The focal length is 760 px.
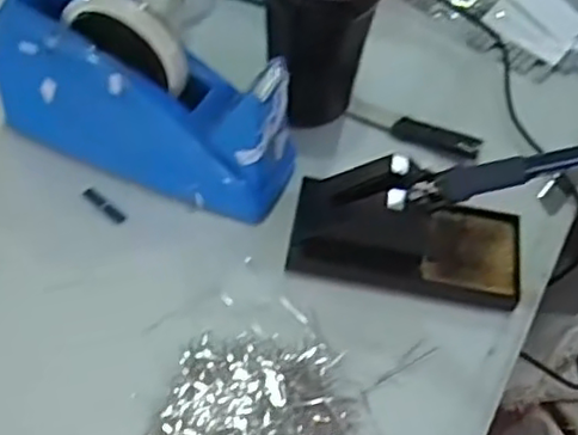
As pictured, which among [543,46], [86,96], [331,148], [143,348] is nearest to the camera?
[143,348]

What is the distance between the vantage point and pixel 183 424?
1.465ft

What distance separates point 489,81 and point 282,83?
0.846 feet

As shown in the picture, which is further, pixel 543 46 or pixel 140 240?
pixel 543 46

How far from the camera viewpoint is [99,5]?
0.51 metres

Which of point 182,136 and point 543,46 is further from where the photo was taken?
point 543,46

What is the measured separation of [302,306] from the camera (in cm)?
50.3

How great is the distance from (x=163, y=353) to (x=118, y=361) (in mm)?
28

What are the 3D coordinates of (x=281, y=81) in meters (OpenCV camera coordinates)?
(-0.005, -0.088, 0.506)

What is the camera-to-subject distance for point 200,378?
465mm

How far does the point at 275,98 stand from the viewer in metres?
0.51

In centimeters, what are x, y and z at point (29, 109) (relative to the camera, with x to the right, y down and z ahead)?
(-18.7, -7.7, 55.8)

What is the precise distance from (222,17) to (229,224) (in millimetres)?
236

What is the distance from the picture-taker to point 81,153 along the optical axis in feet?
1.84

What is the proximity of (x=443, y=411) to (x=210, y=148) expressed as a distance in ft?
0.77

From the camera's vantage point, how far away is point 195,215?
552 mm

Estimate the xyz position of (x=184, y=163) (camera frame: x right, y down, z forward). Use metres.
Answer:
(-0.073, -0.037, 0.538)

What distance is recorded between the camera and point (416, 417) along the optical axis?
0.47 meters

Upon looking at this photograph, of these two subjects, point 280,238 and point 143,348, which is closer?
point 143,348

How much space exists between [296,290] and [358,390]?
8.0cm

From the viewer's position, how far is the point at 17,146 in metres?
0.58

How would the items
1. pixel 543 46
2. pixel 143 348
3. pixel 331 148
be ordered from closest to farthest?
pixel 143 348 < pixel 331 148 < pixel 543 46

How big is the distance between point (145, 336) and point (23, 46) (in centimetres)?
21.4
